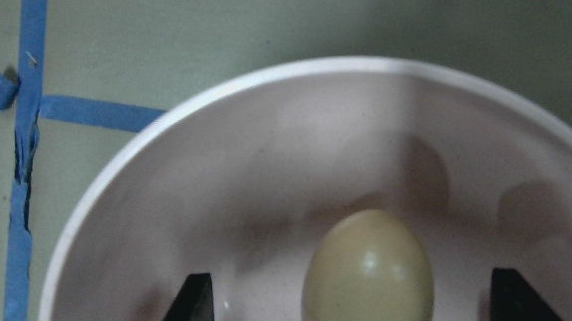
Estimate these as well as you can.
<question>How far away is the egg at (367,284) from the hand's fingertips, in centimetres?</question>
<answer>Around 2.2 cm, I'd say.</answer>
